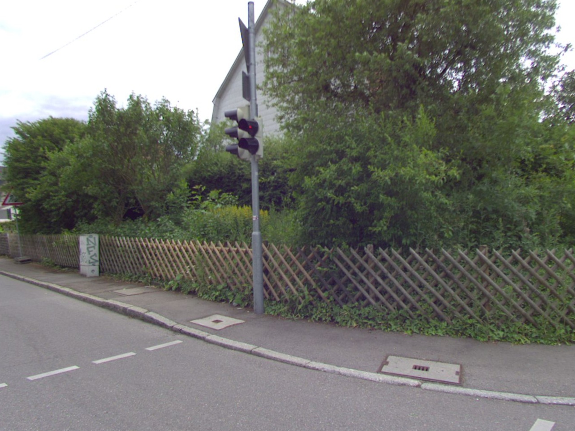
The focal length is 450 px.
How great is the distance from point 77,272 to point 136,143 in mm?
4154

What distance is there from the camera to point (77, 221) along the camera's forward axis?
48.3 feet

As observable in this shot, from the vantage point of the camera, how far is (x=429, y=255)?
5834mm

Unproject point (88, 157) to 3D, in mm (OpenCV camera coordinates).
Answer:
(-5632, -1584, 12467)

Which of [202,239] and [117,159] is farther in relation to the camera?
[117,159]

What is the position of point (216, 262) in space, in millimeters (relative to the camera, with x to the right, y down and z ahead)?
(-1428, 921, 8916)

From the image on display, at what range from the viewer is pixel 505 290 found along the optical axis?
233 inches

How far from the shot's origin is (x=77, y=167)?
42.7ft

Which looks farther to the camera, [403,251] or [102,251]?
[102,251]

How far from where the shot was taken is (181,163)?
1210cm

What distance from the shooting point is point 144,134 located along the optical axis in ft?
37.4

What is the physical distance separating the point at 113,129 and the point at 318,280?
7.88 meters

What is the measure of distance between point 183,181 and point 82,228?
3987mm

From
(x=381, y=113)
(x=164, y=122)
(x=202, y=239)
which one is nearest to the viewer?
(x=381, y=113)

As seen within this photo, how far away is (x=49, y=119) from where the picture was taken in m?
16.9

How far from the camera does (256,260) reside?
8327 millimetres

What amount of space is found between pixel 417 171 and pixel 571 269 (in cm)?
213

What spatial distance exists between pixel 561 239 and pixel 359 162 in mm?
3103

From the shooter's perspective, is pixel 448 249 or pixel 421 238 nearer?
pixel 448 249

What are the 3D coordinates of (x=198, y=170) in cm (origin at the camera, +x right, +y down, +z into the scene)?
(-295, -145, 1472)

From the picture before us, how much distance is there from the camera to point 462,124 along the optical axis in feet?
25.3

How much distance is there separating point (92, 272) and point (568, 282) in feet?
35.1

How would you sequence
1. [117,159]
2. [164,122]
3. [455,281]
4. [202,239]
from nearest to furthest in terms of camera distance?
[455,281] → [202,239] → [164,122] → [117,159]
